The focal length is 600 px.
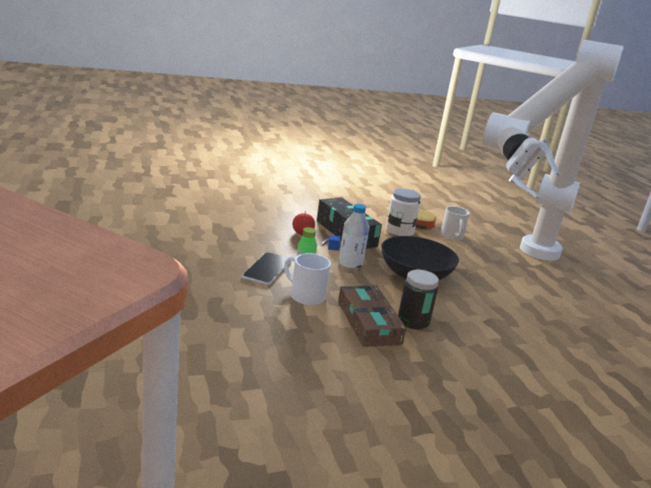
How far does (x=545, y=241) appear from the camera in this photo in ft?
5.632

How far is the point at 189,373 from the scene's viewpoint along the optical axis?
1.057 meters

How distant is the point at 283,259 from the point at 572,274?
0.802 meters

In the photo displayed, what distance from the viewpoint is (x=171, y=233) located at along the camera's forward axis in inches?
61.58

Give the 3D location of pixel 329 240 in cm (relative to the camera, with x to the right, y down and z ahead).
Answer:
(1.2, -1.0, 158.6)

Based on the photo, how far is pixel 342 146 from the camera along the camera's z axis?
8.343ft

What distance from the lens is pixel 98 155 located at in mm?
2035

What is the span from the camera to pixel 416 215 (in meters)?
1.720

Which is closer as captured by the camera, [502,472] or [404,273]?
[502,472]

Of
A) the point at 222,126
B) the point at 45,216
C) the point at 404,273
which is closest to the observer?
the point at 45,216

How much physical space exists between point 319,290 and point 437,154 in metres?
1.290

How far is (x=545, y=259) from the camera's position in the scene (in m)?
1.713

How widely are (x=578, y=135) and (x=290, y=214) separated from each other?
2.682 feet

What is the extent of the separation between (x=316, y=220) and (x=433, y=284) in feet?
1.936

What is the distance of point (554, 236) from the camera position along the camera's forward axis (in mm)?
1713

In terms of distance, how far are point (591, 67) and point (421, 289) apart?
0.735m

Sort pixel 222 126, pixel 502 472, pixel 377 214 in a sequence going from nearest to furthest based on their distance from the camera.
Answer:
pixel 502 472 < pixel 377 214 < pixel 222 126

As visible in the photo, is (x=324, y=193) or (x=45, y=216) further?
(x=324, y=193)

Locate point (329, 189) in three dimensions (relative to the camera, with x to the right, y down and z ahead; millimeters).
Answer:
(15, -182, 2028)

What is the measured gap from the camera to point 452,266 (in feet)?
4.952

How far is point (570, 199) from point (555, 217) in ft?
0.230

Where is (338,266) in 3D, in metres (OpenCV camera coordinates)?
(0.032, 0.056, 1.510)

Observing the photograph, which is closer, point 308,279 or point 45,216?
point 45,216
